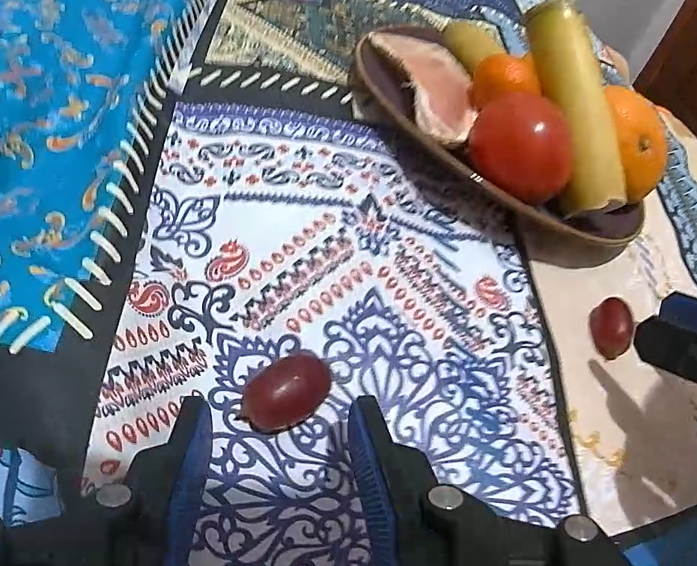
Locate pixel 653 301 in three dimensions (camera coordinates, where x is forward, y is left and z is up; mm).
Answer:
(218, -172, -9)

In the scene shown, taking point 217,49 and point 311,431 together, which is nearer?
point 311,431

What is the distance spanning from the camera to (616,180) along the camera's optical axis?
185 mm

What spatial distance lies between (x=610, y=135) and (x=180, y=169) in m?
0.19

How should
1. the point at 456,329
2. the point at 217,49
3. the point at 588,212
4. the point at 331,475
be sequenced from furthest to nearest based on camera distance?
the point at 217,49 → the point at 588,212 → the point at 456,329 → the point at 331,475

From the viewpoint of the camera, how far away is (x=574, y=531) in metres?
0.07

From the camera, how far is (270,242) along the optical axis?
166 millimetres

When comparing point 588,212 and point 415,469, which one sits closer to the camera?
point 415,469

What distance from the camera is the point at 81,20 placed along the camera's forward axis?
18.7 cm

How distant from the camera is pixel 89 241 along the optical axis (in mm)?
134

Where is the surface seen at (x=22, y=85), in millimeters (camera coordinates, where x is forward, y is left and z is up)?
(148, 136, 87)

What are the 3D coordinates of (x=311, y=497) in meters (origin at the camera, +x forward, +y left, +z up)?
(0.123, 0.009, -0.062)

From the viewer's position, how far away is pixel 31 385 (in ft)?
0.31

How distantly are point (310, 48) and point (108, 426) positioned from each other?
0.23m

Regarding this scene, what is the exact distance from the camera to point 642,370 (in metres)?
0.19

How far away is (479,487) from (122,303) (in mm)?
124

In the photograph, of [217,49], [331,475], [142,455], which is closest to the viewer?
[142,455]

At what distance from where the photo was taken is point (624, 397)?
0.573ft

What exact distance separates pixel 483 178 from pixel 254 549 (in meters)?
0.16

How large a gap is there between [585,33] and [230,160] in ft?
0.60

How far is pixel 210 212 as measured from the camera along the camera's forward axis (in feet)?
0.56

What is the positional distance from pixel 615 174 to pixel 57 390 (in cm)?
23.0

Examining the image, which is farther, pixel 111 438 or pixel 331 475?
pixel 331 475
